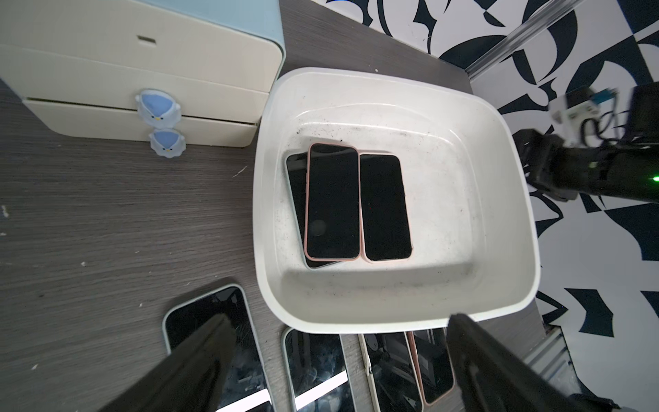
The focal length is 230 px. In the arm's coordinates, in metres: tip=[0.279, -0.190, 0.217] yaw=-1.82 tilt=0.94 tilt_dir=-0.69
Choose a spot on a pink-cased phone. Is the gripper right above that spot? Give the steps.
Pink-cased phone: pixel (333, 202)
Spot straight below the gripper: (246, 304)
Gap right in the picture ≈ 0.093 m
Gap up in the picture ≈ 0.119 m
Picture right, in the arm's axes = (cos(yaw), sin(yaw)) = (cos(-1.82), sin(-1.82)) = (-0.247, -0.969)
Picture up, in the arm's axes = (-sin(yaw), cos(yaw)) = (0.969, -0.247)
Move = gap right × picture right + gap up × picture up = 0.093 × (-0.247, -0.969) + 0.119 × (0.969, -0.247) = (0.092, -0.120) m
Target = tip + move = (0.279, -0.190) + (0.092, -0.120) = (0.371, -0.310) m
Distance to move = √(0.092² + (-0.120)²) = 0.151 m
Lined up (within 0.02 m)? 0.151 ≥ 0.02, so no
